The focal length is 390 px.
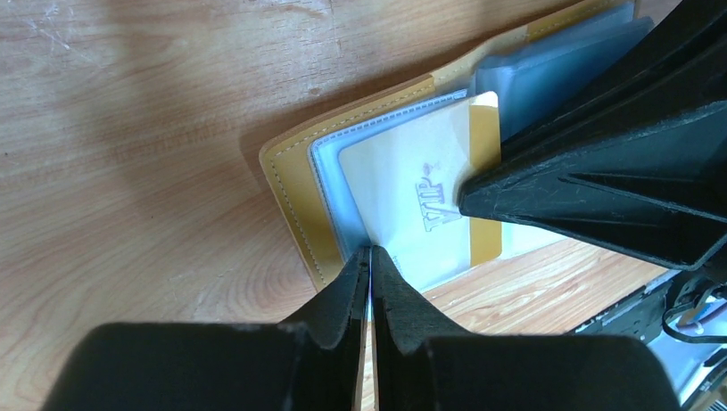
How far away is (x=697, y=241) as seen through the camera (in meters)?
0.125

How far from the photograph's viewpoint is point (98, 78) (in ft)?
0.295

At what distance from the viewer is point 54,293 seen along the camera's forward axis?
0.357 ft

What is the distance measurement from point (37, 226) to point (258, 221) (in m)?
0.056

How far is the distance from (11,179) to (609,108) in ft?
0.531

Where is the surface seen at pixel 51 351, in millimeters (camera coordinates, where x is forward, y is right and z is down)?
(116, -94, 44)

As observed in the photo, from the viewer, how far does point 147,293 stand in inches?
4.78

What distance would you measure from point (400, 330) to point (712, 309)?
1.851 ft

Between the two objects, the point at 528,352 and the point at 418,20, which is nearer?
the point at 528,352

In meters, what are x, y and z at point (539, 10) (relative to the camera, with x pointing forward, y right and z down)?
(0.137, 0.063, -0.070)

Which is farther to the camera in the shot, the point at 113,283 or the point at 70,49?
the point at 113,283

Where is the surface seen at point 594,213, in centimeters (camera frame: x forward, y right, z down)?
(13.6, 8.3, 0.3)

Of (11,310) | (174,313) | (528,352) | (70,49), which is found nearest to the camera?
(528,352)

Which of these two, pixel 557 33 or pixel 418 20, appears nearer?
pixel 418 20

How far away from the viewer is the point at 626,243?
134 millimetres

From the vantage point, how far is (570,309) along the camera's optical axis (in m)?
0.280

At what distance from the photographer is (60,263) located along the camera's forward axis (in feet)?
0.346

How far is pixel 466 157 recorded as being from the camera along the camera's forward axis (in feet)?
0.446

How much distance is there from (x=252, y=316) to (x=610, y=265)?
0.258m

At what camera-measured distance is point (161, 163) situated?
0.344ft

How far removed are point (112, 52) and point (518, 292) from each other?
22.7 centimetres

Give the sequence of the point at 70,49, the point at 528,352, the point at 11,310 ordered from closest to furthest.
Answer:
the point at 528,352 → the point at 70,49 → the point at 11,310

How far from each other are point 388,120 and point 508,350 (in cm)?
9.9
